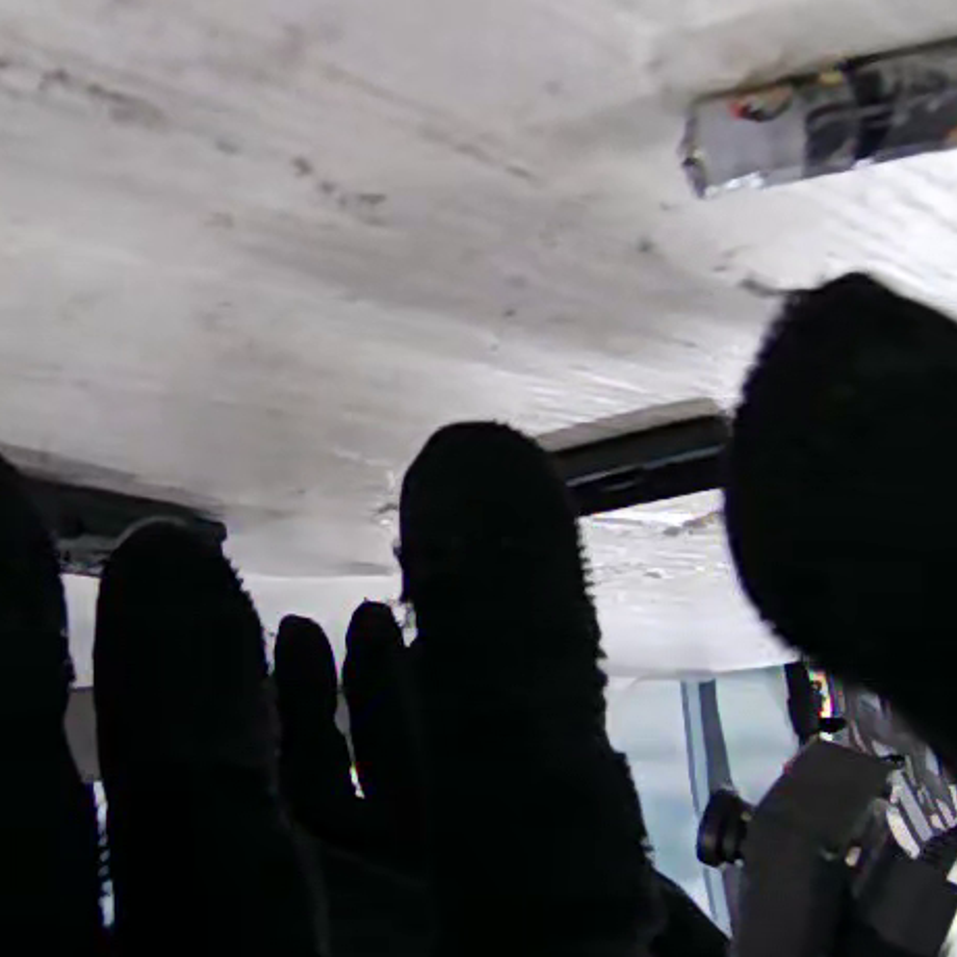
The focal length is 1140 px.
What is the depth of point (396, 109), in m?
0.115
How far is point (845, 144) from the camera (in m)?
0.115
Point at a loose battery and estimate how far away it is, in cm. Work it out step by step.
Location: (922, 96)
Opposite edges: (906, 47), (929, 153)
Span in pixels = sqrt((929 - 906)^2 + (153 - 47)^2) = 108 px
True span ≈ 1.1 cm
Depth = focal length * true span / span in pixels = 1140 * 1.1 / 108 = 11.6 cm
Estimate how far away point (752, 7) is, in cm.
10.5
